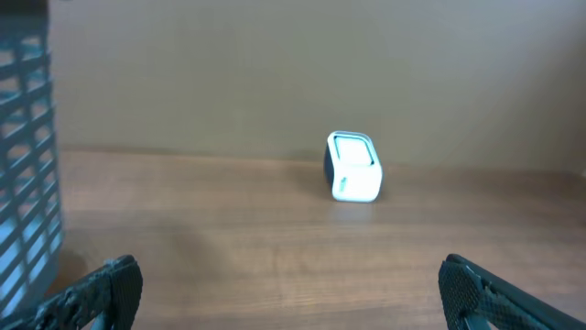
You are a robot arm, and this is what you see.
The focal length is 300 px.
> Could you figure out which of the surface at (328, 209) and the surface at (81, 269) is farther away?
The surface at (328, 209) sits farther back.
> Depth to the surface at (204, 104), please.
Close to 57.8cm.
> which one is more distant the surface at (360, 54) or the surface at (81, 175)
The surface at (360, 54) lies farther out.
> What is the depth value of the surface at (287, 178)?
The depth is 58.2cm.
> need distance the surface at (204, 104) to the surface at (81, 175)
Straight line: 24.1cm.
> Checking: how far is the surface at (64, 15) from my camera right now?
Estimated at 46.8cm.
